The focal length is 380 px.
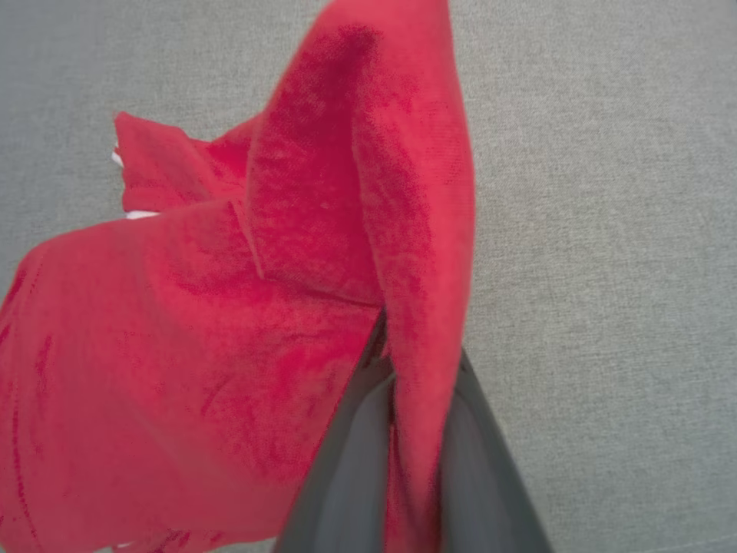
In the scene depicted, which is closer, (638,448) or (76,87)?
(638,448)

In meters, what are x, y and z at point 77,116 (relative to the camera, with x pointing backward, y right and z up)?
(-0.220, -0.165, 0.091)

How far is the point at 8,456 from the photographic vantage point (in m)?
0.166

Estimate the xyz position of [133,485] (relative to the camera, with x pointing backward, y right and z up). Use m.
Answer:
(-0.156, -0.094, -0.084)

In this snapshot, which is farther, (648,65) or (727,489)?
(648,65)

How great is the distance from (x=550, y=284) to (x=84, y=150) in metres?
0.256

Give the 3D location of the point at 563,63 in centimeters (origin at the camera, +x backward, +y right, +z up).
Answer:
(-20.7, 11.3, 12.4)

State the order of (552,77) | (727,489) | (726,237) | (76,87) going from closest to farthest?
(727,489) < (726,237) < (552,77) < (76,87)

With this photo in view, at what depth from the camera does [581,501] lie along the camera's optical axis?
153mm

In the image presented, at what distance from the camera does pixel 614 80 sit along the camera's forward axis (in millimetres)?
202

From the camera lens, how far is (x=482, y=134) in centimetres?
19.6

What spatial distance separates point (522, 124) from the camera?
196 mm

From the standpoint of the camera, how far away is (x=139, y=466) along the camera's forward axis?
0.508ft

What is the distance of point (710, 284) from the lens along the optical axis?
0.167 m

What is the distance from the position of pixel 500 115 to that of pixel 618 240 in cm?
9.0

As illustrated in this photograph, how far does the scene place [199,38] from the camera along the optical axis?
23.0 centimetres

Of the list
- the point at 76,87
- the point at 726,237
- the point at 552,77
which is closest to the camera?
the point at 726,237

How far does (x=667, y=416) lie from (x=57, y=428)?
0.264m

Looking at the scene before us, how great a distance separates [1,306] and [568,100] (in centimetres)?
30.6

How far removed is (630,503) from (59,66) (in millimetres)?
384

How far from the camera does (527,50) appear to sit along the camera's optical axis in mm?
211

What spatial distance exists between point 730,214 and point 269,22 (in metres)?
0.281

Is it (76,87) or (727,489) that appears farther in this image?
(76,87)
